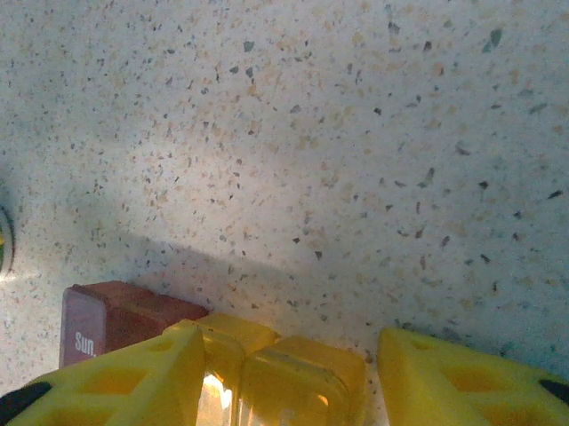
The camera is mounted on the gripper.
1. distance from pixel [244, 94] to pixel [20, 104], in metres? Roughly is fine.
Measured in 3D, the distance from pixel [244, 94] to pixel [20, 104] is 0.16 metres.
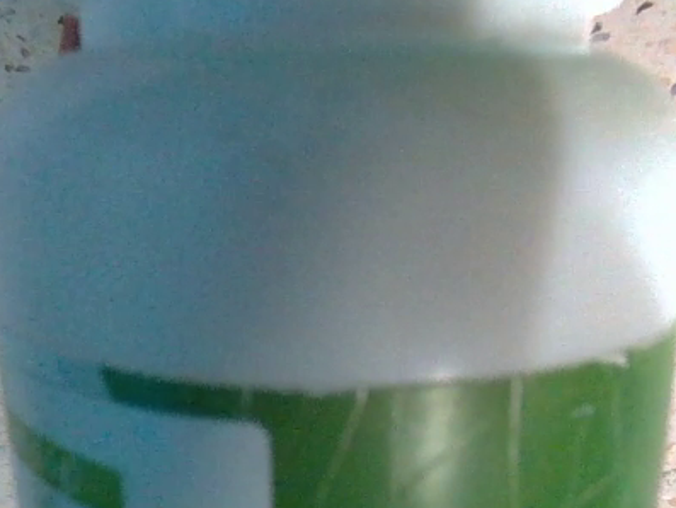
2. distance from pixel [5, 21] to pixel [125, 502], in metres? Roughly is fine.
Measured in 3D, the distance from pixel [5, 21] to pixel [125, 502] is 0.10 metres.
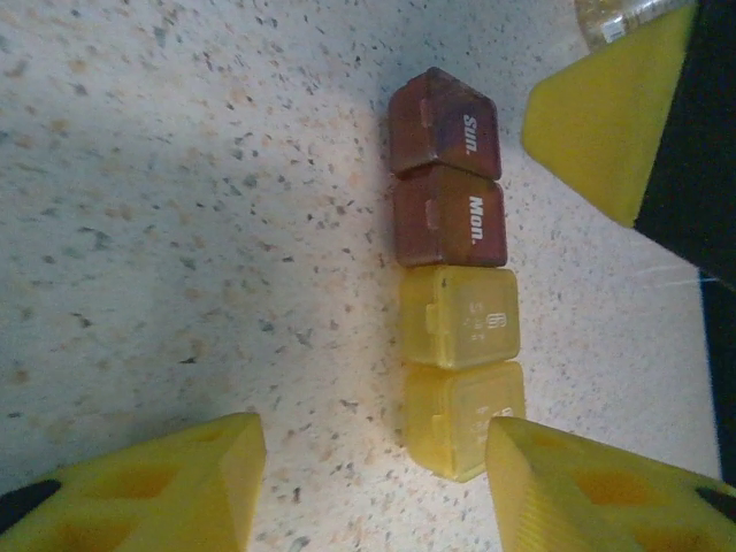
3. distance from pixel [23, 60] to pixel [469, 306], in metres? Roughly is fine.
Measured in 3D, the distance from pixel [23, 60] to pixel [469, 306] is 0.11 metres.
